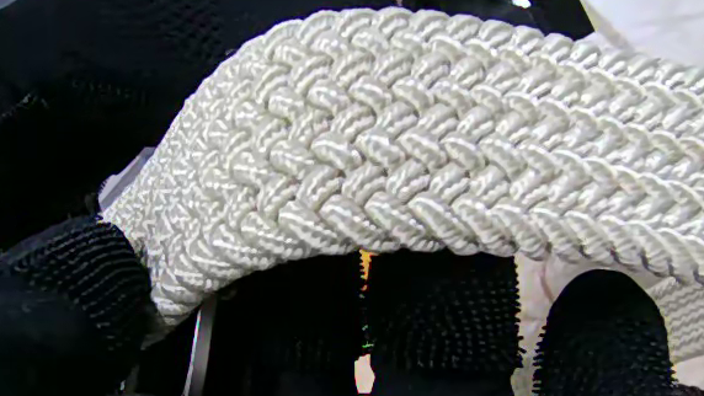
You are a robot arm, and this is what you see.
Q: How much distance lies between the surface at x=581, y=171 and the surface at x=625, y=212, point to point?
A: 0.007 m
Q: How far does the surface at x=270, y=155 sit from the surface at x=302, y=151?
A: 0.004 m
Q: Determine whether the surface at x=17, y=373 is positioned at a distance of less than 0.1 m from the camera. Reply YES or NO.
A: YES
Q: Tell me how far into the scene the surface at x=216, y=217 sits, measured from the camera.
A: 0.086 m
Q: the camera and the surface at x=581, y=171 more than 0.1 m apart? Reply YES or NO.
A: NO
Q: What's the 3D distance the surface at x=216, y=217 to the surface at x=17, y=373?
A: 0.031 m
